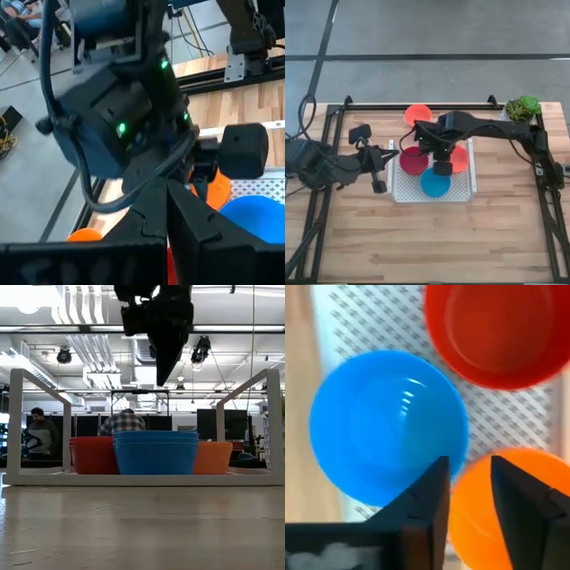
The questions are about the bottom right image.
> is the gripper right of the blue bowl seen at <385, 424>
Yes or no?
yes
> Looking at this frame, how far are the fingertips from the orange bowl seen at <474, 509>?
My estimate: 0.158 meters.
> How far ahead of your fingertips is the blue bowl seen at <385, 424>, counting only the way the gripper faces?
That'd be 0.132 meters.
